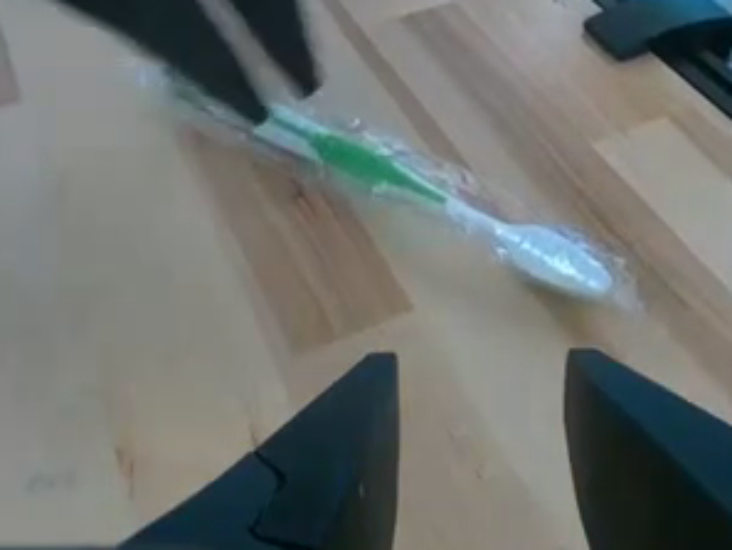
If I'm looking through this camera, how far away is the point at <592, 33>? 312 mm
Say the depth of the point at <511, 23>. 323 mm
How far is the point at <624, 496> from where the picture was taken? 83 mm
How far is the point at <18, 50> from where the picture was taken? 326 mm
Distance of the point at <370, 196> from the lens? 264 mm
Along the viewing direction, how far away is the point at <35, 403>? 222 mm
